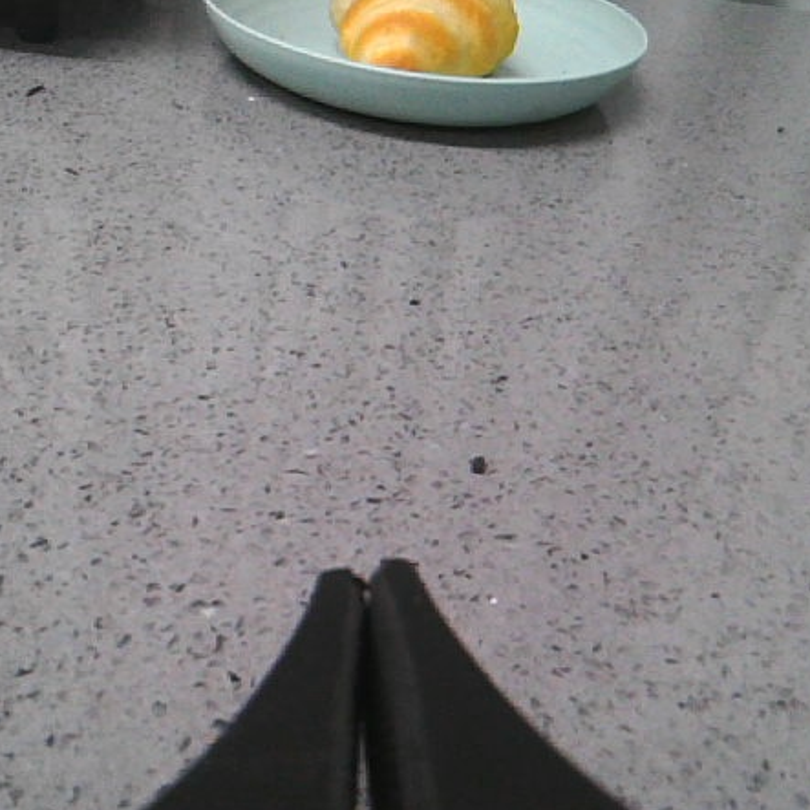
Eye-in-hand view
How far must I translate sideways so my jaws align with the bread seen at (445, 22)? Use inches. right by 1.3 in
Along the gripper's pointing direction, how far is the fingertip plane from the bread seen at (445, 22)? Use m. 0.298 m
